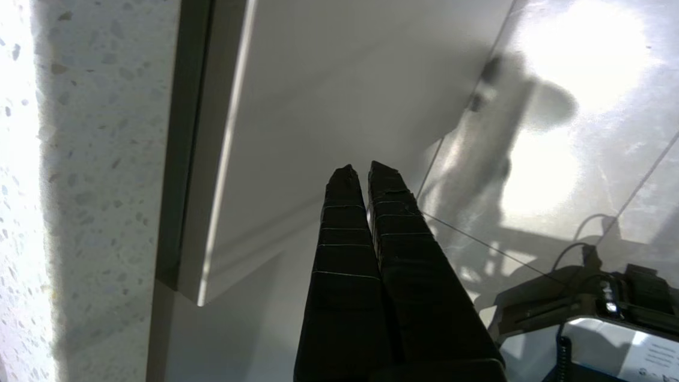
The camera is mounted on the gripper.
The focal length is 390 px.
Query: Please verify whether the lens is less than 30cm from point (67, 104). Yes or no?
Result: yes
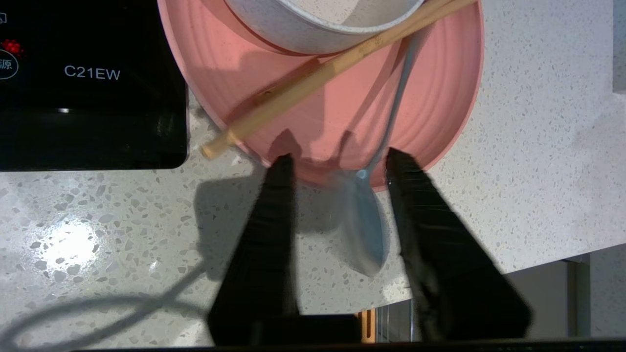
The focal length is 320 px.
Query: Please verify whether the lens is less than 6cm from the black cooktop @ (87, 83). Yes or no?
Result: no
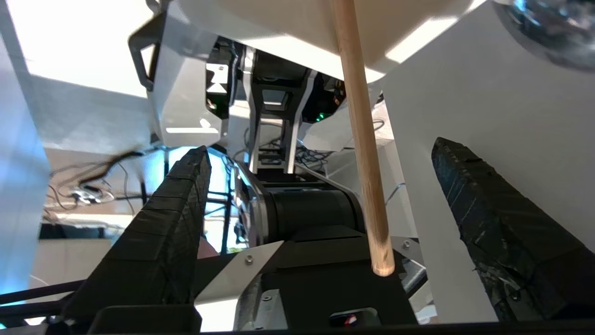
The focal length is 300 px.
Query: Please verify whether the lens is less than 70cm from point (406, 279). Yes or no?
Result: yes
